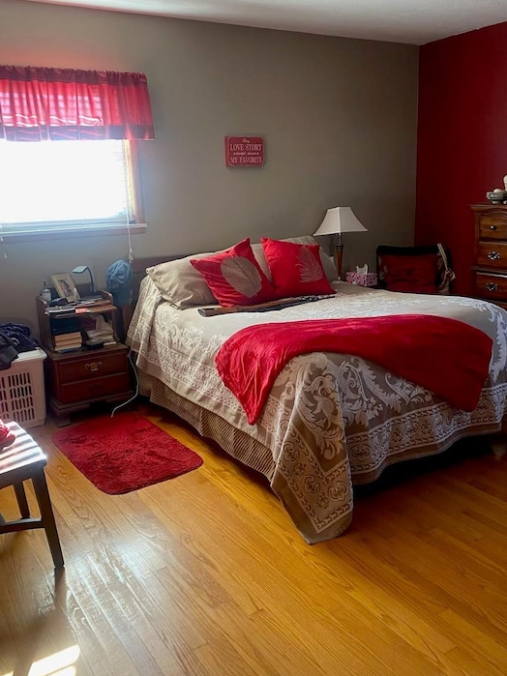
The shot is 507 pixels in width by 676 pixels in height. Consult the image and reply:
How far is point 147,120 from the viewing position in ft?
12.6

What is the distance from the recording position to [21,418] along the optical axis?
138 inches

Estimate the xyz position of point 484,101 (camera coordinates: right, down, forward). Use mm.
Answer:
(1730, -1777, 4447)

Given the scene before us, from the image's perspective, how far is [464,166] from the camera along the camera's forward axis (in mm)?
4705

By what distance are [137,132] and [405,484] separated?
2.67 m

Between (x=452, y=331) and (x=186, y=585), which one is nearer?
(x=186, y=585)

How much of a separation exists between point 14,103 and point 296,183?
2.04 m

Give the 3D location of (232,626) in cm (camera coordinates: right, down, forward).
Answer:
(-7, 92, 192)

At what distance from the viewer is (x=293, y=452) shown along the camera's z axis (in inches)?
93.6

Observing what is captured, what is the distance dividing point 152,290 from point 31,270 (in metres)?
0.74

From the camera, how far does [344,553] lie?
89.0 inches

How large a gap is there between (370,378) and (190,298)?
148cm

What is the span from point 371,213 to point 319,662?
12.8 ft

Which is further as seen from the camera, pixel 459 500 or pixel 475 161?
pixel 475 161

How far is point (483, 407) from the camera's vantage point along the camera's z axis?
9.47 ft

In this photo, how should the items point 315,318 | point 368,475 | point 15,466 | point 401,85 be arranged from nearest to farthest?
point 15,466 < point 368,475 < point 315,318 < point 401,85

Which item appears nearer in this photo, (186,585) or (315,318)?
(186,585)

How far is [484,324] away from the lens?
290 cm

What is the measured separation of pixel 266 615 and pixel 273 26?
381 cm

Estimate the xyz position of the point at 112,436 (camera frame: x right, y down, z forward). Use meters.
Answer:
(-0.79, 0.55, 3.41)

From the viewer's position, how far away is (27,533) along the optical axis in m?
2.51

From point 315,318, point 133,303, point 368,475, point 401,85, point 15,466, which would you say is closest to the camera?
point 15,466

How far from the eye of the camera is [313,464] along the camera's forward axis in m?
2.37
